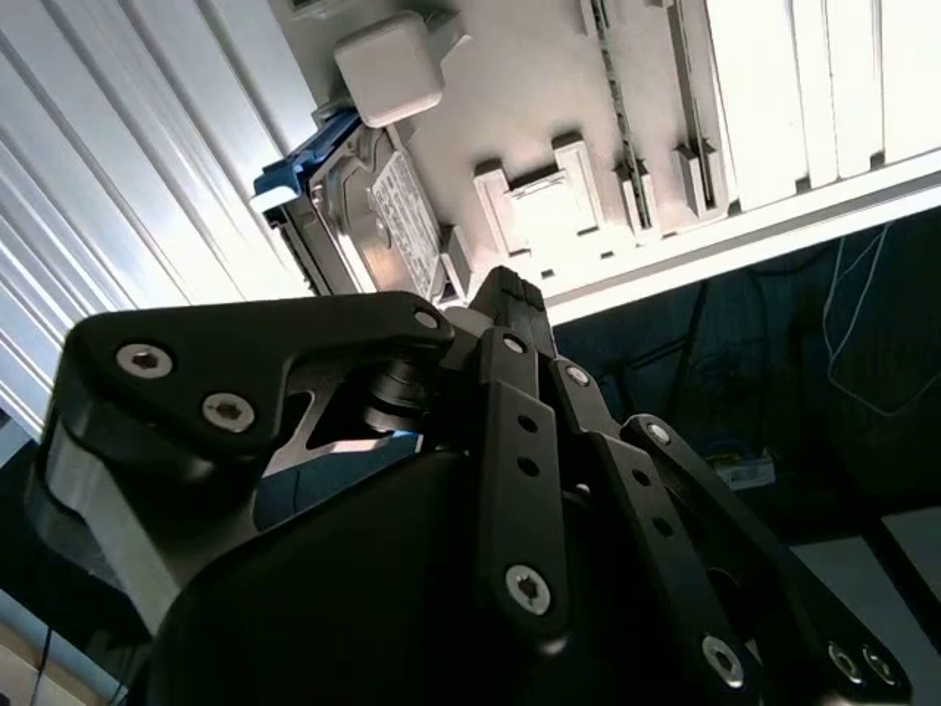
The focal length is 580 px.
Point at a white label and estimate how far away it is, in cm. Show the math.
Location: (400, 205)
Opposite edges: (384, 168), (433, 275)
Size in the image = sqrt((433 - 384)^2 + (275 - 168)^2) = 118 px
Physical size: about 6.0 cm
Distance = focal length * physical size / size in the image = 580 * 6.0 / 118 = 29.5 cm
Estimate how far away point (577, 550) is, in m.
0.082
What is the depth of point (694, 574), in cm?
7.8
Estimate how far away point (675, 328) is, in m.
1.326
